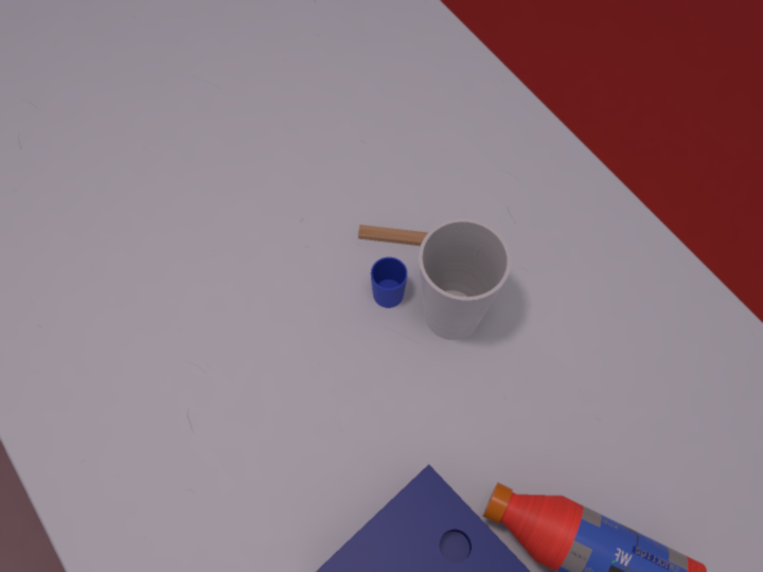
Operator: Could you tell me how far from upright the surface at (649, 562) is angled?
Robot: 81 deg
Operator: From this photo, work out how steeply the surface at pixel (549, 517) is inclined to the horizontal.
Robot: 25 deg
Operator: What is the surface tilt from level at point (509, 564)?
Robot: 0 deg
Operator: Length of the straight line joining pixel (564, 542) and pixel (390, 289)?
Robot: 254 millimetres
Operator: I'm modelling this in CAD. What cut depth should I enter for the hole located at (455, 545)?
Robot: 14 millimetres
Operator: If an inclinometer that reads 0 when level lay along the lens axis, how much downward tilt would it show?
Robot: 64 deg
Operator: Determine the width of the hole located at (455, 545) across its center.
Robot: 25 millimetres
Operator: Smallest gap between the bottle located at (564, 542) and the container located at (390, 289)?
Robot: 187 millimetres
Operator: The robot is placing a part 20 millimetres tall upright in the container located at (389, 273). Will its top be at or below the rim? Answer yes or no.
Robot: yes
